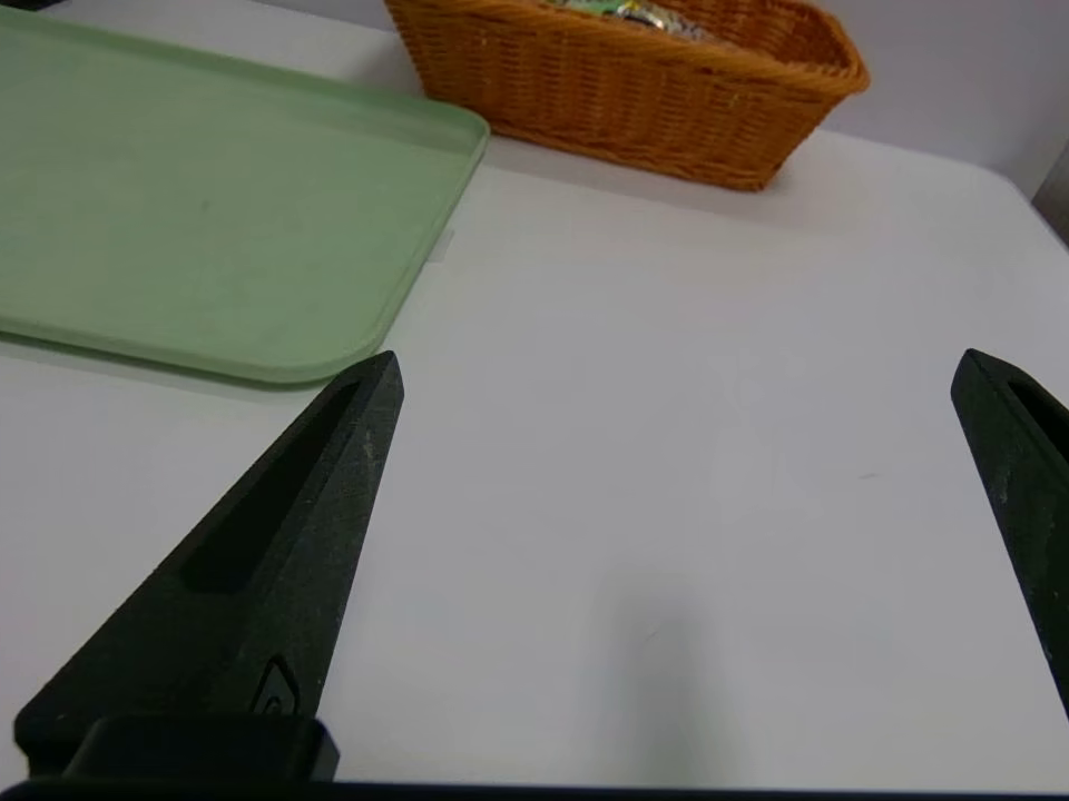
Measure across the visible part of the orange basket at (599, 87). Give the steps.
Actual size ~ 25.0 cm
Edges: (429, 95), (847, 95)
Size in pixels = 847 - 429 = 418 px
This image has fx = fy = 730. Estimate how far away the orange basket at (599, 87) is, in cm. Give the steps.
Depth = focal length * actual size / size in pixels = 730 * 25.0 / 418 = 43.7 cm
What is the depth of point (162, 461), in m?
0.227
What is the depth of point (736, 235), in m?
0.424
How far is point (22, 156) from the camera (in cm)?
33.3
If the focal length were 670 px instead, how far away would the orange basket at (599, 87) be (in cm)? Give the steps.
Depth = focal length * actual size / size in pixels = 670 * 25.0 / 418 = 40.1 cm
